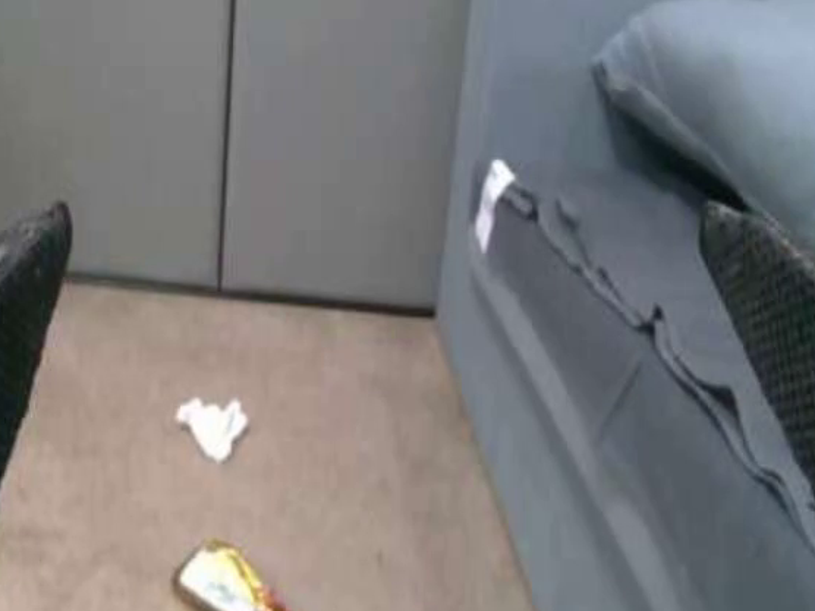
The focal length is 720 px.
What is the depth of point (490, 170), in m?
1.034
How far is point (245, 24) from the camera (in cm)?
129.4
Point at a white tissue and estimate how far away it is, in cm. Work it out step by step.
Location: (214, 424)
Edge pixels: (195, 440), (239, 401)
Size in pixels = sqrt((239 - 195)^2 + (440 - 401)^2) = 59 px
Actual size ≈ 8.7 cm
Distance from the camera = focal length * actual size / size in pixels = 720 * 8.7 / 59 = 106.2 cm
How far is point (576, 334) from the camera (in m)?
0.686
